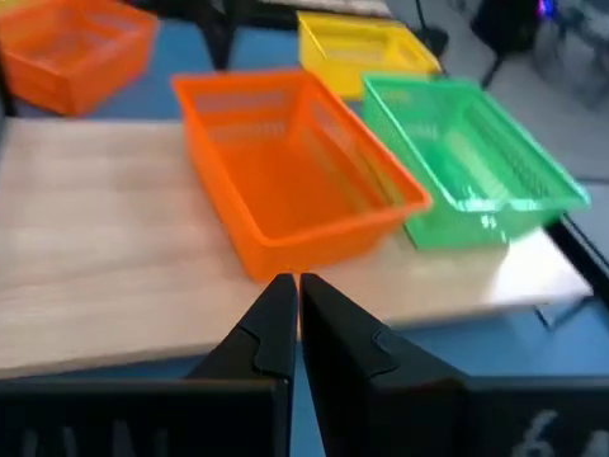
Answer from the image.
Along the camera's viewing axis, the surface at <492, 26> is 3243 millimeters out.
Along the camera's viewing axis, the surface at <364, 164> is 281 millimeters out.
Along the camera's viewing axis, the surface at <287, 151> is 331 millimeters out.
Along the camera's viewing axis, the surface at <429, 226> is 277 millimeters out.
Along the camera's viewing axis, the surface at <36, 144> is 273 millimeters out.
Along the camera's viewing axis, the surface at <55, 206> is 242 millimeters out.
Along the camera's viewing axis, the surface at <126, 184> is 268 millimeters out.
